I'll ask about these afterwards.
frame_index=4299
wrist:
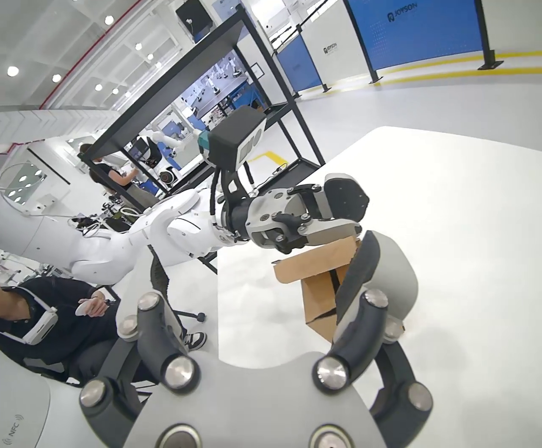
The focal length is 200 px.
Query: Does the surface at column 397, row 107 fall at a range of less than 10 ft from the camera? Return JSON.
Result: {"value": true}
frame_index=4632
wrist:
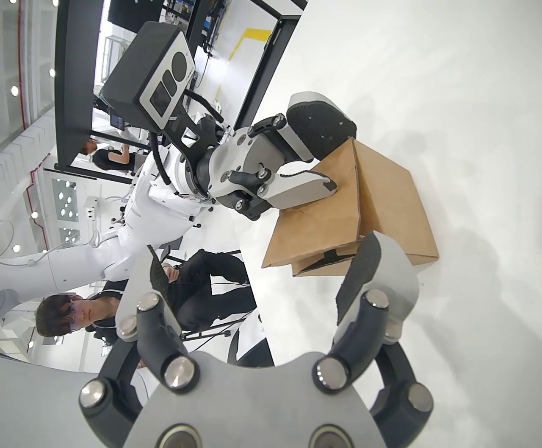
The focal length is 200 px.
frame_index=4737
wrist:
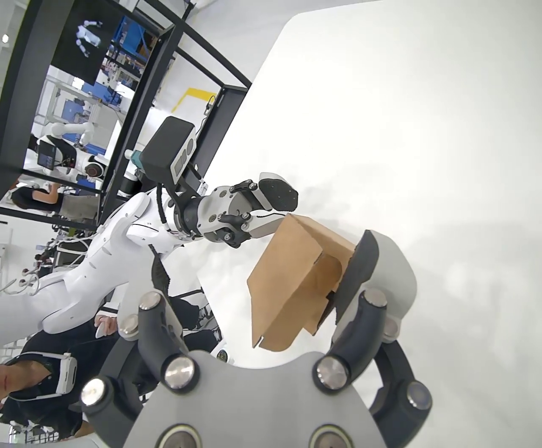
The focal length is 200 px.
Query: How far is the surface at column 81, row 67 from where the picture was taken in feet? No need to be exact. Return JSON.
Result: {"value_ft": 8}
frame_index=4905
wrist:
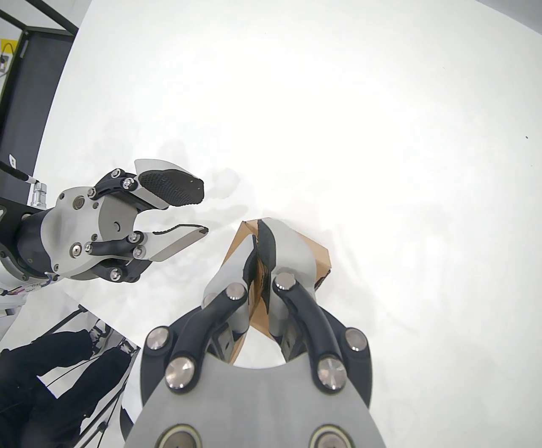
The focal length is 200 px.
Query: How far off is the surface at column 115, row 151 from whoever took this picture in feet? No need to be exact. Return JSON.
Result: {"value_ft": 1}
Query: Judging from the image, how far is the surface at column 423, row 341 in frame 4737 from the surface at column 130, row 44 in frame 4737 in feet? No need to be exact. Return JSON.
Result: {"value_ft": 13}
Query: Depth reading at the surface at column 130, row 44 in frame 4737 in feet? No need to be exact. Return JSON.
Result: {"value_ft": 8}
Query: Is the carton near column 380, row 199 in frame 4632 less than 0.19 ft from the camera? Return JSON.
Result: {"value": false}
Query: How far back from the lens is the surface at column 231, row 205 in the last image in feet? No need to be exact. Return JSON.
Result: {"value_ft": 1}
